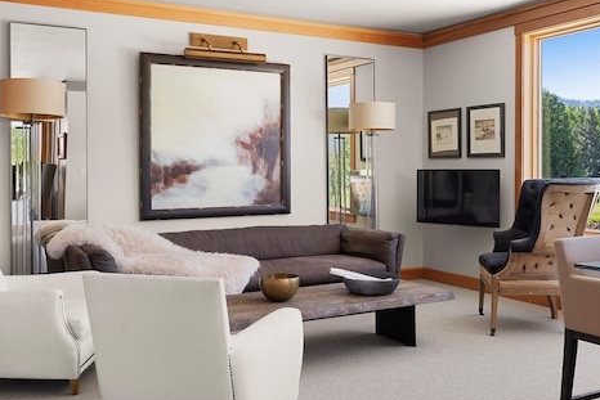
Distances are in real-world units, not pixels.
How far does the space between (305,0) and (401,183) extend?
227 cm

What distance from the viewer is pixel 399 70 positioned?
22.2 ft

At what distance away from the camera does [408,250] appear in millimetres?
6896

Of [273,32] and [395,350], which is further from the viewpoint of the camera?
[273,32]

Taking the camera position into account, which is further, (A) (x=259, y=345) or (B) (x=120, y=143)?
(B) (x=120, y=143)

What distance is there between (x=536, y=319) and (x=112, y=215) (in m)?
3.49

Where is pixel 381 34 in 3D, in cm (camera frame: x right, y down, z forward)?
(83, -169, 662)

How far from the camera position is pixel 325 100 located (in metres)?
6.38

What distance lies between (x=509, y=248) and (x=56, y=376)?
317 cm

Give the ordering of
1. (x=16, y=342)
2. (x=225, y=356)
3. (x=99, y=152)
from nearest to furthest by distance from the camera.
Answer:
1. (x=225, y=356)
2. (x=16, y=342)
3. (x=99, y=152)

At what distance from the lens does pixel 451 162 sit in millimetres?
6566

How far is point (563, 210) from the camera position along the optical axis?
4675 mm

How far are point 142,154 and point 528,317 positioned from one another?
11.2ft

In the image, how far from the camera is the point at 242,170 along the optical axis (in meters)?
5.93

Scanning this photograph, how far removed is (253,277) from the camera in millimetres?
4885

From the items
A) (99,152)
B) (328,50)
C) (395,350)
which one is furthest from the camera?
(328,50)

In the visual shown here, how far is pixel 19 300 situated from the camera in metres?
3.47

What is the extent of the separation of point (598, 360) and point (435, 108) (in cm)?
337

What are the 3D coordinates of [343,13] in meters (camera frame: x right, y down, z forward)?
(0.39, -1.69, 5.91)

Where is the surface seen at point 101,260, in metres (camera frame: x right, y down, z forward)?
(-1.30, 0.40, 4.38)

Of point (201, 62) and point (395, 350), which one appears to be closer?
point (395, 350)

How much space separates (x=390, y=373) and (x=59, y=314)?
185 cm

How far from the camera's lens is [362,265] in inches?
209
